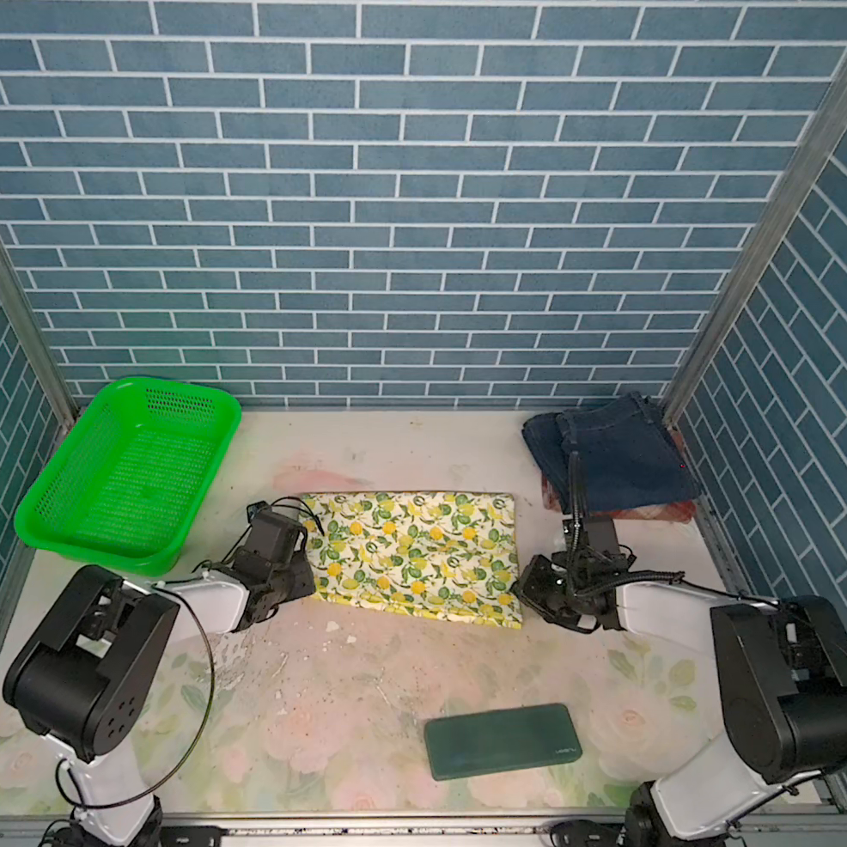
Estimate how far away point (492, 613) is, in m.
0.945
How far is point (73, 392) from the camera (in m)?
1.249
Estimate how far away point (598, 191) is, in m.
0.942
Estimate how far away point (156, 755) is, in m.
0.836
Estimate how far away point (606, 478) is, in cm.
104.7
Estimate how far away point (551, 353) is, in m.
1.180
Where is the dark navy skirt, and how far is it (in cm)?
(624, 453), 109.4 cm
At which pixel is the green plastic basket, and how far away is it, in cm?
(129, 483), 112.6 cm
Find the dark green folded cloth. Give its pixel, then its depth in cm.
(539, 734), 84.2 cm
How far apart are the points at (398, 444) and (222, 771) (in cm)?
61.9
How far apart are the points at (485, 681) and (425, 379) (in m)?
0.580
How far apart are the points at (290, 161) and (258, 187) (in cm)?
6.6
